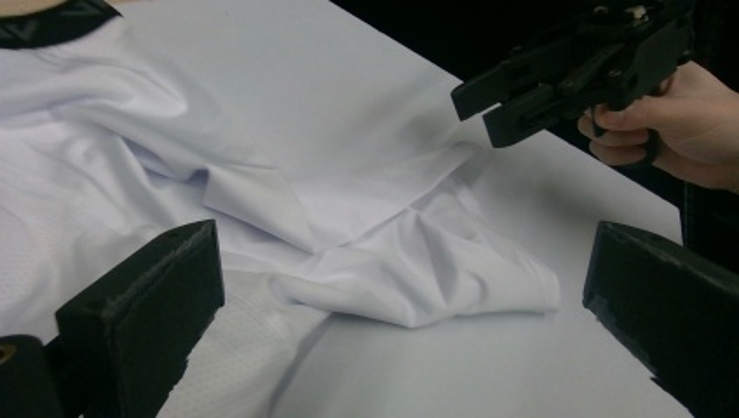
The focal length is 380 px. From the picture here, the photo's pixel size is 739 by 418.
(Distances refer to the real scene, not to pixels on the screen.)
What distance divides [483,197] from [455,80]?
0.612 feet

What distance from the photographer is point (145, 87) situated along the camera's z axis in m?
0.245

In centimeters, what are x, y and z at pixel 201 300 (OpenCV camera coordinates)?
(-3.4, 1.8, 7.6)

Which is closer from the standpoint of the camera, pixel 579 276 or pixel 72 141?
pixel 72 141

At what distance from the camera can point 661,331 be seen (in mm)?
72

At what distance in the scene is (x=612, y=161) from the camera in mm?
272

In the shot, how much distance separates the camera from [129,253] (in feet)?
0.544

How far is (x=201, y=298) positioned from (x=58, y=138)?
18.9cm

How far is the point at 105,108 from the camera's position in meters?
0.221

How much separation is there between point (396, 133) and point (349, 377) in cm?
20.0

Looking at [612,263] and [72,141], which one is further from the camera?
[72,141]

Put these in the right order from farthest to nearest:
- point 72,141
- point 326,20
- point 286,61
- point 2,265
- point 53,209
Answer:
1. point 326,20
2. point 286,61
3. point 72,141
4. point 53,209
5. point 2,265

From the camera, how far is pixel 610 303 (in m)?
0.083

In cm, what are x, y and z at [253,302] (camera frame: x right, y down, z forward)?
(-4.5, 3.6, 14.8)

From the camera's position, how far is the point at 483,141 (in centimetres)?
34.4

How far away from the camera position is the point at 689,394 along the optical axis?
0.068 m

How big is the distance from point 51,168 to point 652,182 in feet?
1.688

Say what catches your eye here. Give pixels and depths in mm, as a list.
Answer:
- folded leg [419,279]: 213 mm
